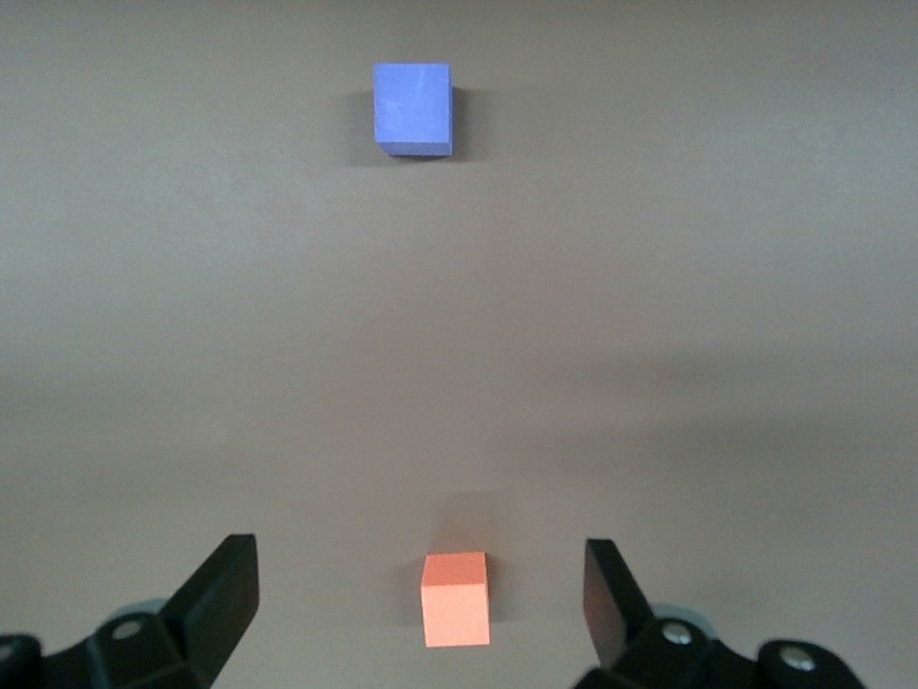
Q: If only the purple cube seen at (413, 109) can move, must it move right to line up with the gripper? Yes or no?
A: yes
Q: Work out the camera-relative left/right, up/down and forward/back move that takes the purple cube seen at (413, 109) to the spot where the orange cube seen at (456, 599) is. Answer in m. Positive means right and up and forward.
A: [+0.033, -0.423, +0.075]
